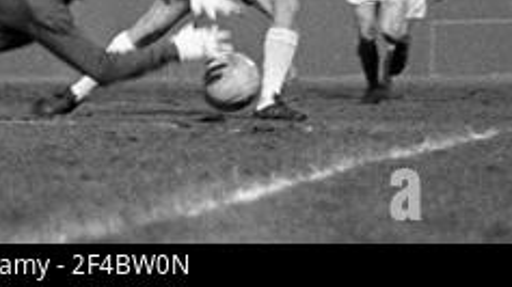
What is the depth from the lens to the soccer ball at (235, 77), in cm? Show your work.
Edge pixels: (233, 52), (233, 111)
Real size parallel to the image plane ≈ 26.3 cm
Apparent size = 111 − 52 = 59 px
Focal length ≈ 1550 px
Depth = focal length × real size ÷ apparent size = 1550 × 26.3 ÷ 59 = 690.9 cm
